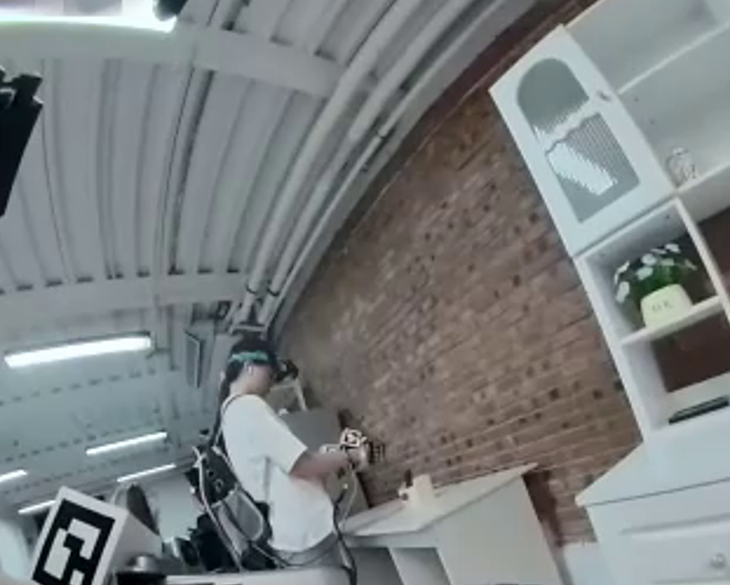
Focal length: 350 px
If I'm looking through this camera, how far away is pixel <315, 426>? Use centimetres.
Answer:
246.9 centimetres
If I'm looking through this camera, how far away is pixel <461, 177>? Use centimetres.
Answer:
166.8 centimetres
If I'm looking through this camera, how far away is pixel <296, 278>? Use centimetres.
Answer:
323.2 centimetres
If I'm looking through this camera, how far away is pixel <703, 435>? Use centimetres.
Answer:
40.4 centimetres
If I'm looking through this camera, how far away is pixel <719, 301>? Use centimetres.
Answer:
49.1 centimetres
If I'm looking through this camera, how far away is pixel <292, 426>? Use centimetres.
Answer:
237.5 centimetres
